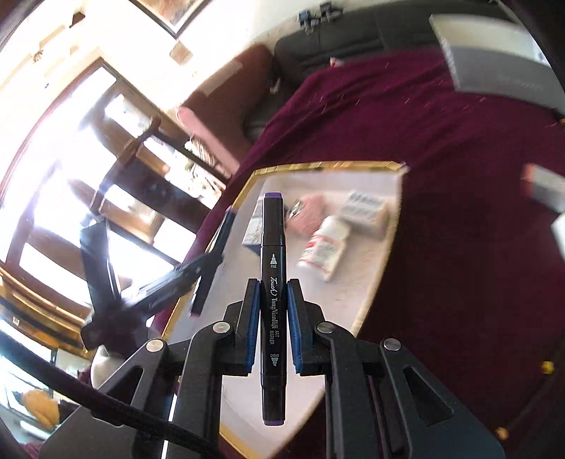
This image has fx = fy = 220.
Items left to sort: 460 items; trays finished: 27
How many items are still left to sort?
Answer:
There are 460 items left to sort.
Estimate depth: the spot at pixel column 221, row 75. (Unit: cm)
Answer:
112.5
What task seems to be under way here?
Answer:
Small stationery-like items seem to be being put into or taken out of a tray.
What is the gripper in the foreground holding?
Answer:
A long, thin black item with white lettering
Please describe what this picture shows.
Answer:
Two black grippers hold slim dark items over a pale, gold-edged tray of small objects on a maroon cloth, with chairs in the background.
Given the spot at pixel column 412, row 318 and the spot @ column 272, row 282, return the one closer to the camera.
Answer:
spot @ column 272, row 282
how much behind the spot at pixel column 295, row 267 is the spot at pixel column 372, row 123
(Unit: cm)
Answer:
4.6
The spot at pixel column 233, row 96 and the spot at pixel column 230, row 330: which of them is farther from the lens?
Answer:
spot at pixel column 233, row 96
